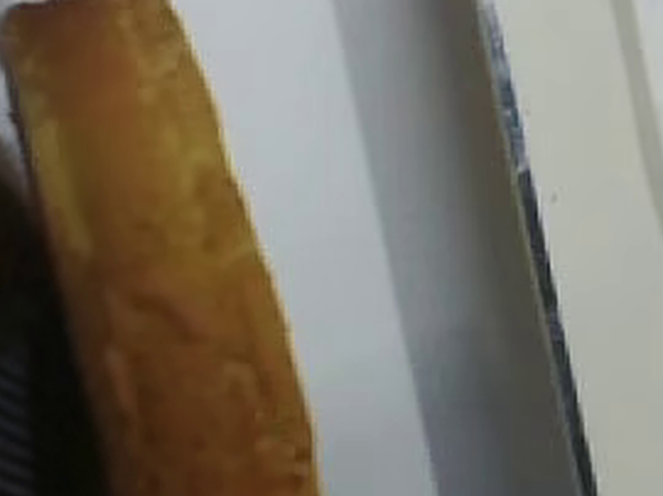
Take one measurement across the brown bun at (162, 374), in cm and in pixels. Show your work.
True span ≈ 1.7 cm
Edges: (88, 392), (289, 346)
Span in the image = √((289 - 88)² + (392 - 346)²) = 206 px
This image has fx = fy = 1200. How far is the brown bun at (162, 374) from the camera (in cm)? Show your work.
Depth = focal length · true span / span in the image = 1200 · 1.7 / 206 = 9.9 cm
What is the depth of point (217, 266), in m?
0.107
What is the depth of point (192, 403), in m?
0.105
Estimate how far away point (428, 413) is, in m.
0.219
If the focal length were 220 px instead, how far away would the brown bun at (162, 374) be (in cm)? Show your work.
Depth = focal length · true span / span in the image = 220 · 1.7 / 206 = 1.8 cm
